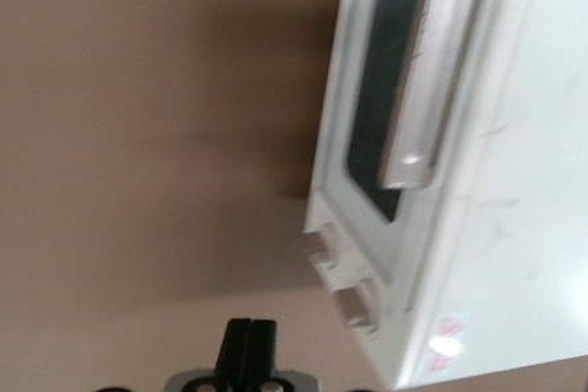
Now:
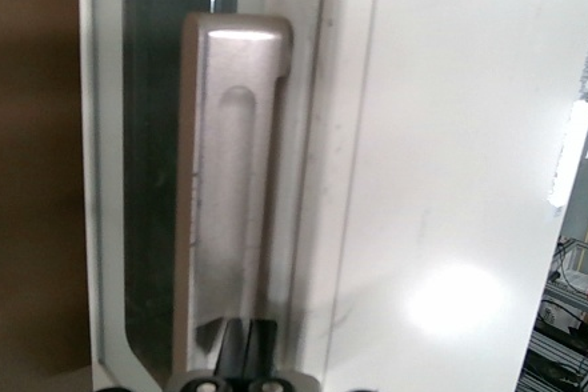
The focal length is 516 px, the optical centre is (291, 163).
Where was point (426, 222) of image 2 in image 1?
[575, 82]
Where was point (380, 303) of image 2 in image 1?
[529, 131]
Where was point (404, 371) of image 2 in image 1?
[541, 197]
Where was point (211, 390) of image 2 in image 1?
on the gripper
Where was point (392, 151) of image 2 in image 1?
[554, 19]
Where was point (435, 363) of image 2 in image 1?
[568, 206]
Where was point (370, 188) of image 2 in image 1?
[533, 41]
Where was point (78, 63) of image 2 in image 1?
out of view
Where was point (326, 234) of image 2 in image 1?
[498, 63]
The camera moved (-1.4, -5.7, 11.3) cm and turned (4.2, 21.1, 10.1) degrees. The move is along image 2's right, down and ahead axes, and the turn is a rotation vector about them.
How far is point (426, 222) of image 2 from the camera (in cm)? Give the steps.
In image 1: (575, 82)
Lens distortion: small
Without the rotation = (575, 82) rotated by (-4.2, -21.1, -10.1) degrees = (348, 100)
Shift in y = 100 − 222 = -122 px
Pixels from centre = 100 − 163 = -63 px
Depth = (focal length × move down − pixels from centre × move ahead) / shift = (516 × (-5.7) − (-63) × 11.3) / (-122) = (-2941.2 − (-711.9)) / (-122) = -2229.3 / (-122) = 18.3 cm
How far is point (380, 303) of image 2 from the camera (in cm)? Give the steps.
In image 1: (529, 131)
Lens distortion: small
Without the rotation = (529, 131) rotated by (-4.2, -21.1, -10.1) degrees = (319, 149)
Shift in y = 149 − 303 = -154 px
Pixels from centre = 149 − 163 = -14 px
Depth = (focal length × move down − pixels from centre × move ahead) / shift = (516 × (-5.7) − (-14) × 11.3) / (-154) = (-2941.2 − (-158.2)) / (-154) = -2783 / (-154) = 18.1 cm
